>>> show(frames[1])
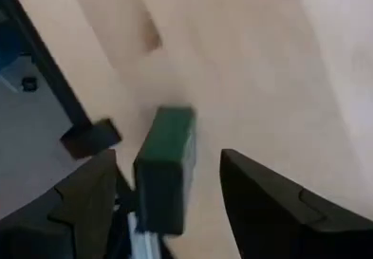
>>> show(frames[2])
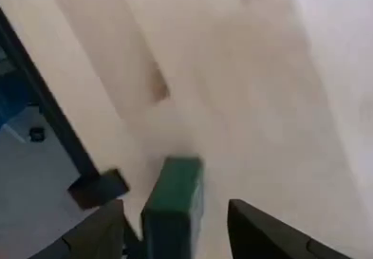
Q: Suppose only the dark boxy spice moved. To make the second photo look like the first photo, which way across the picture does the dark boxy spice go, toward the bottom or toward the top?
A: toward the top
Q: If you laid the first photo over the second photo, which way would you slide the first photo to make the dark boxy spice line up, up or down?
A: down
